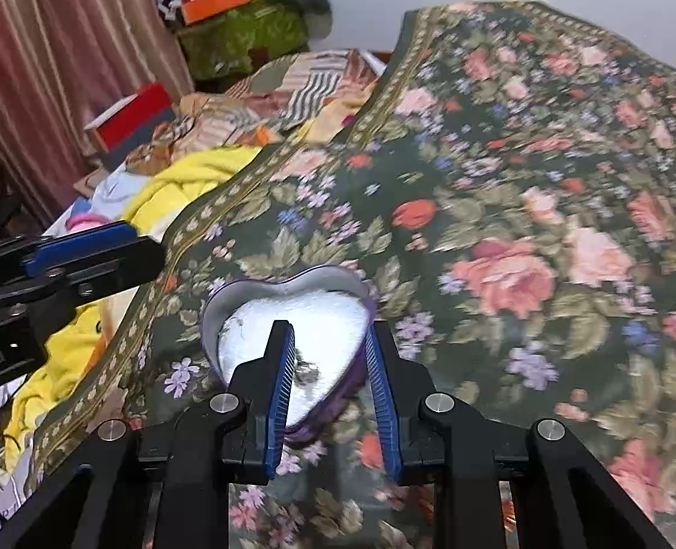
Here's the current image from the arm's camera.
| depth at point column 458, row 201 (centimetres) | 24.1 |
| larger camera distance point column 496, row 219 or point column 78, row 95 | point column 78, row 95 |
| proximity winner point column 352, row 334 vs point column 447, row 435 | point column 447, row 435 |
